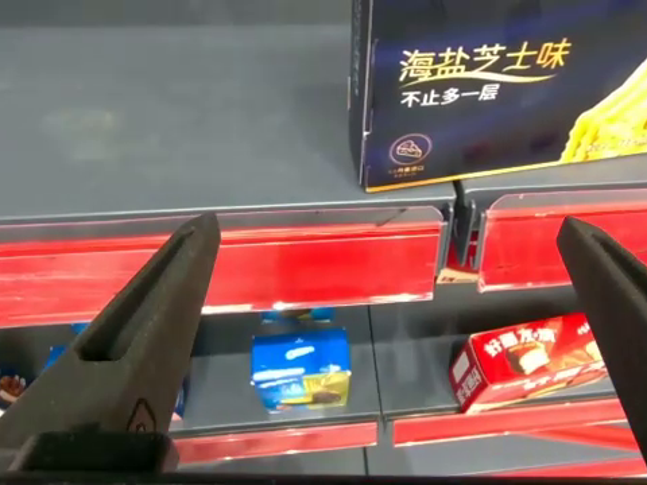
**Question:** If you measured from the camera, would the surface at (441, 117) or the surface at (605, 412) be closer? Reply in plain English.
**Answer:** The surface at (441, 117) is the nearer one.

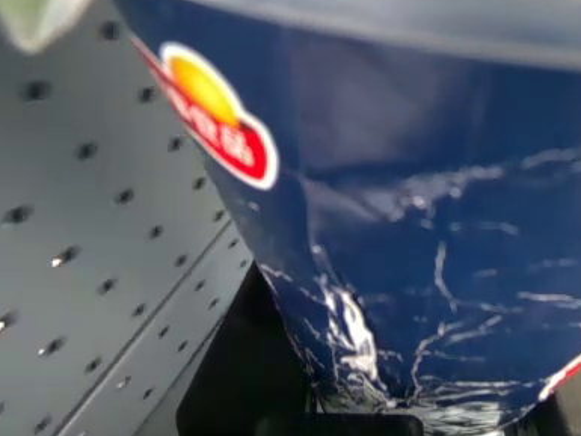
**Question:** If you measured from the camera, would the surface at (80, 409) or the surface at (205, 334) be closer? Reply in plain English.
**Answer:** The surface at (80, 409) is the nearer one.

